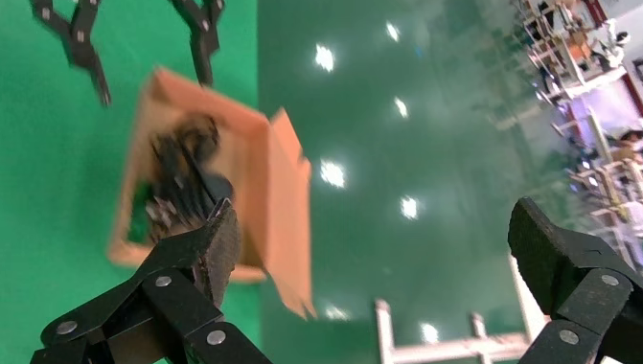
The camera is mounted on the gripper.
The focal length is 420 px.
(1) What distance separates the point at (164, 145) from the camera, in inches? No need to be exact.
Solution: 22
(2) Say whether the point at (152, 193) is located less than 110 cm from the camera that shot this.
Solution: yep
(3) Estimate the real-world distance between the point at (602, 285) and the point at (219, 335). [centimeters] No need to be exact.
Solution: 8
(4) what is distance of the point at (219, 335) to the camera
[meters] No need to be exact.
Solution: 0.08
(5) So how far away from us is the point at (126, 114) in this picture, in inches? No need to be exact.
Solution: 21
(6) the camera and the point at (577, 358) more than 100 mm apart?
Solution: nope
